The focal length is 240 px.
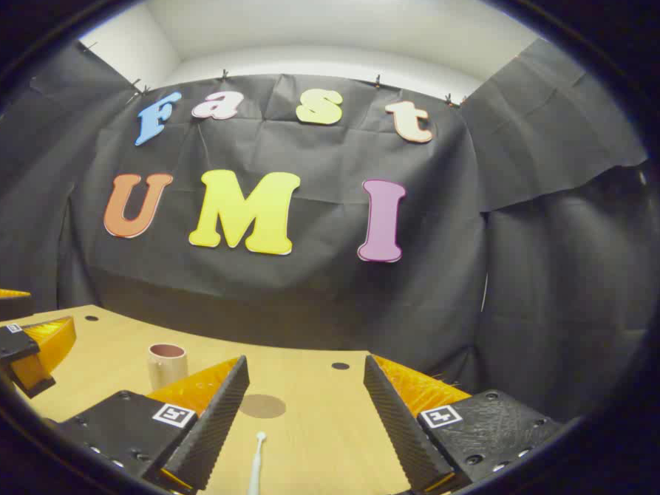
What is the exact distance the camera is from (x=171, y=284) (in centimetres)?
66.5

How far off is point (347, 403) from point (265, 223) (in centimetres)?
63.2

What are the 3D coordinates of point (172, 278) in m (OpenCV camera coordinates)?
(-0.535, 0.120, 0.669)

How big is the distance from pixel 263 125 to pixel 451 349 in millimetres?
1228

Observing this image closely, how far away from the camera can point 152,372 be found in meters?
0.28

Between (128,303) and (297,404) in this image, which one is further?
(128,303)

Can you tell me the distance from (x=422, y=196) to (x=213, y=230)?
0.74 m

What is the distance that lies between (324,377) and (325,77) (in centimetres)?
139.8

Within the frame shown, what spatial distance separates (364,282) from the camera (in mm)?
748

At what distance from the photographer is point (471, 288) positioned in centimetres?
75.2

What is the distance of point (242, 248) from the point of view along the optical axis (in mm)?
724

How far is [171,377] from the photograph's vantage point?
304 mm

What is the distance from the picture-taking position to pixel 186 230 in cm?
70.6

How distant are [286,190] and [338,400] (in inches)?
28.03

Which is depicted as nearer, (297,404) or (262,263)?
(297,404)

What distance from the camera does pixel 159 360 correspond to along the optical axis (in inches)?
11.71

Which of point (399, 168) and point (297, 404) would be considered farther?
point (399, 168)

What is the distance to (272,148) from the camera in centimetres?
79.6

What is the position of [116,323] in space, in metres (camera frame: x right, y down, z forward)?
(-0.751, 0.306, 0.530)

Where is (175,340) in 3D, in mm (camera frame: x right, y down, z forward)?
(-485, 337, 574)

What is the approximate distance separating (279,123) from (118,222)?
32.00 inches
